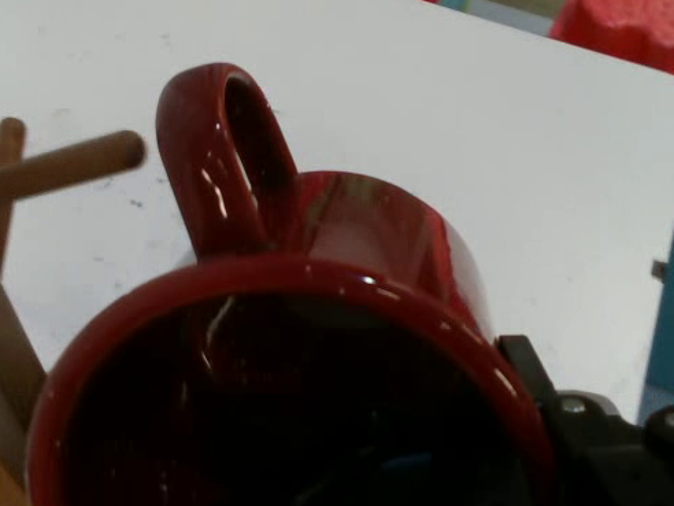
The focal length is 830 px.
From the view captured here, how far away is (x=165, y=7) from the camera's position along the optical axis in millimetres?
662

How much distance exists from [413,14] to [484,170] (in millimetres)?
168

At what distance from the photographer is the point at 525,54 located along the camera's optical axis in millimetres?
653

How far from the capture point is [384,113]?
0.610m

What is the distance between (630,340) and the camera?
513 millimetres

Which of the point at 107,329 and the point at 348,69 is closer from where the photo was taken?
the point at 107,329

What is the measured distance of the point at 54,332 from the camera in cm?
49.6

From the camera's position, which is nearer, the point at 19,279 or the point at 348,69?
the point at 19,279

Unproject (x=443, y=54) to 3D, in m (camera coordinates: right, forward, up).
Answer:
(0.083, 0.649, 0.156)

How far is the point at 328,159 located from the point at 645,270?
22.6 centimetres

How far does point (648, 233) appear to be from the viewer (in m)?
0.561

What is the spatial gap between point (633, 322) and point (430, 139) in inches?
7.45

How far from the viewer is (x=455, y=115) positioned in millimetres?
612

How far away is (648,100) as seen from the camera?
2.074ft

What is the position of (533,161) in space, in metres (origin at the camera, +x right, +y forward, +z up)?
(0.141, 0.591, 0.066)

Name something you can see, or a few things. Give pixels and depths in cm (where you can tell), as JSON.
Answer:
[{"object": "mug tree", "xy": [37, 176], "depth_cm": 19.2}, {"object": "red mug", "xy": [358, 254]}]

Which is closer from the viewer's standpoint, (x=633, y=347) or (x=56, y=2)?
(x=633, y=347)
